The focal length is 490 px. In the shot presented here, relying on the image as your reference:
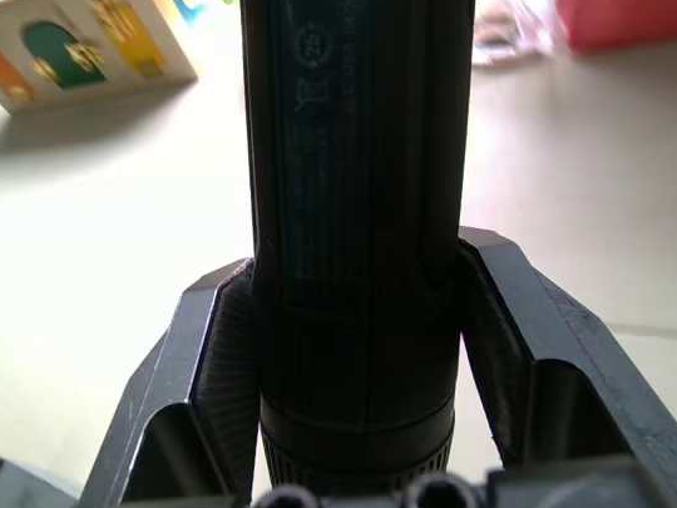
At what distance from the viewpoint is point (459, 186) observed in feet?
0.24

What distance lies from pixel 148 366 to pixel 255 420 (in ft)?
0.07

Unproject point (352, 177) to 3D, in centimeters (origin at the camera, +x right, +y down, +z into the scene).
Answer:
(0.2, -1.0, 6.5)

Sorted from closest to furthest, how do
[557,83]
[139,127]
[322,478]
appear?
[322,478]
[557,83]
[139,127]

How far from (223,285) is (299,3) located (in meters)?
0.04

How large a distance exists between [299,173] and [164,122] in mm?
367

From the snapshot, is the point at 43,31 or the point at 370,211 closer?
the point at 370,211

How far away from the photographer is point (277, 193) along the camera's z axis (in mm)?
69

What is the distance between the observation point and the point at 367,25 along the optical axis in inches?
2.34

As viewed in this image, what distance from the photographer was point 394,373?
0.08 m

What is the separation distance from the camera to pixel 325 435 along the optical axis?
0.08 metres

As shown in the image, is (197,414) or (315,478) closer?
(197,414)

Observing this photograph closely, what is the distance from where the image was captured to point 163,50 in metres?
0.40

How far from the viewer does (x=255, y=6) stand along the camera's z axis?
6.3 centimetres

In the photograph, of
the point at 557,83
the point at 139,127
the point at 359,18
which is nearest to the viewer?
the point at 359,18

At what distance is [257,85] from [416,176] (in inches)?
0.98

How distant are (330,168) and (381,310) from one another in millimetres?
22

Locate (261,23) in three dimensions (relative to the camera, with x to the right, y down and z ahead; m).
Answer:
(-0.010, -0.030, 0.063)

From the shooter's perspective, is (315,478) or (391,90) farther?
(315,478)

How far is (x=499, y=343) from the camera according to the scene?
0.07 m

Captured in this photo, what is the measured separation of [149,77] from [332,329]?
1.392 ft

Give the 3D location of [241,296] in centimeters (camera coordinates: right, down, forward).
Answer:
(-1.6, 0.7, 8.2)

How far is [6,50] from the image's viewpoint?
0.43m
